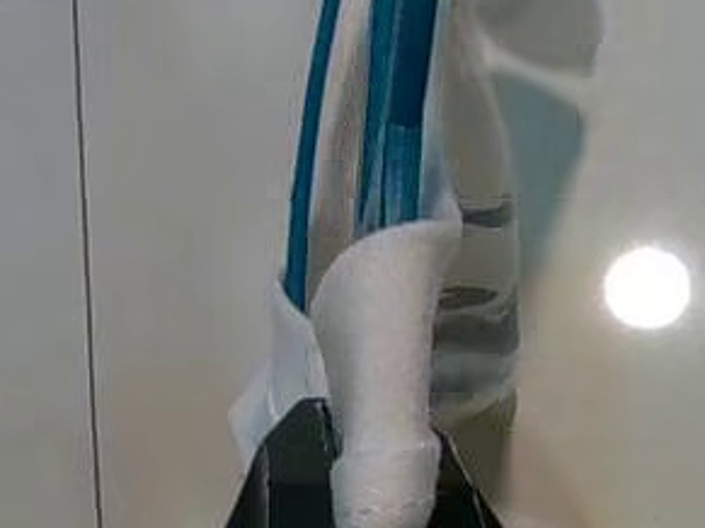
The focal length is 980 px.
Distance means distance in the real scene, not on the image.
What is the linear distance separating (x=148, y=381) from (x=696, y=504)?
16.67 inches

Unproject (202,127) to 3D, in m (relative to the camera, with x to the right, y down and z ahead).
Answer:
(-0.132, -0.118, 0.846)

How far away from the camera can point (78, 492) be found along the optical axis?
0.787 metres

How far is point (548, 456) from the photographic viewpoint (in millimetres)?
703

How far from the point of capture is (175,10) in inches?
34.61

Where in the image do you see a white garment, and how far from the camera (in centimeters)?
[393, 330], 8.6 centimeters

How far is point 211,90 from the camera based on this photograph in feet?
2.796

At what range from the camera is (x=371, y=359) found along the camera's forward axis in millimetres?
85

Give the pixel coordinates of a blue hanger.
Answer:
(393, 3)

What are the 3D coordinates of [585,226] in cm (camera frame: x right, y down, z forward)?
(17.1, -2.7, 74.8)

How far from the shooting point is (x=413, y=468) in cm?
7.9

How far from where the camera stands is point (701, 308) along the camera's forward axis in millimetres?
714

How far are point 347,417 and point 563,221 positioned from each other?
68.7 cm

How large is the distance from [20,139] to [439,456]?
870mm

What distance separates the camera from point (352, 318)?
8.7 cm

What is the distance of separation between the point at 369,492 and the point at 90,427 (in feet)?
2.503
